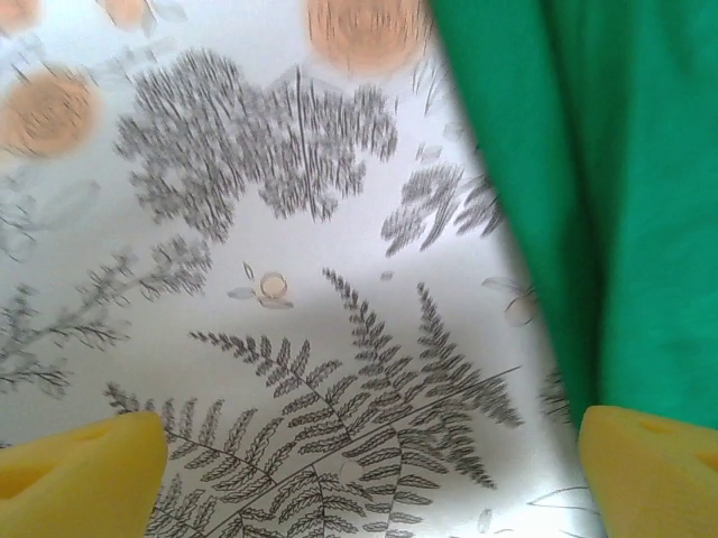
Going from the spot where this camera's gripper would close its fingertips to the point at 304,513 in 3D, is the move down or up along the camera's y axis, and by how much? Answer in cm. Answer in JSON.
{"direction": "down", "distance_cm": 3.5}

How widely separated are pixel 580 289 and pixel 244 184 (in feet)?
0.342

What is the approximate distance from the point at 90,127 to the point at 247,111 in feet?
0.162

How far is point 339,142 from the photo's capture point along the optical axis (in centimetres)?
13.4

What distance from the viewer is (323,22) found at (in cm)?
13.8

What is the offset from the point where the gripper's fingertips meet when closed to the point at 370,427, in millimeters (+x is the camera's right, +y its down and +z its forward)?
(0, 11, 31)

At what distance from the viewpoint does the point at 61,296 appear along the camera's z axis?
0.130 metres

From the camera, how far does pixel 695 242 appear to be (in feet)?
0.408

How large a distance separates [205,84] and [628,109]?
0.128 meters

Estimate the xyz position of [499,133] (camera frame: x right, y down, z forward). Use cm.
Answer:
(4.0, -4.0, 12.8)

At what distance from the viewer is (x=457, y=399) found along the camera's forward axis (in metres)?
0.126

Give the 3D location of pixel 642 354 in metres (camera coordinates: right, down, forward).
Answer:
(0.079, 0.024, 0.123)

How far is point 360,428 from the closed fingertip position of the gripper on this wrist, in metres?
0.033

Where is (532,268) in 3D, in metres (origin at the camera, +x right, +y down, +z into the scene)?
(0.049, 0.000, 0.127)

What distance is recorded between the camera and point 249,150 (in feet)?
0.439

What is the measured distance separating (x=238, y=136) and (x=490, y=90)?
0.254 ft

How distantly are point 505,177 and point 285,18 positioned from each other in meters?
0.086

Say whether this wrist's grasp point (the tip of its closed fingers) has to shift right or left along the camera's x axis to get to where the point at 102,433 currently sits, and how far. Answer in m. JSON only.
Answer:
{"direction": "left", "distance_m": 0.050}

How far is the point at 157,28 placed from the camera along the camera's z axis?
0.453ft

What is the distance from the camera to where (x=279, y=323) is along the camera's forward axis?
128 millimetres

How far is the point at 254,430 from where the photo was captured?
0.411ft

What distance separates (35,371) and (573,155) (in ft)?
0.563
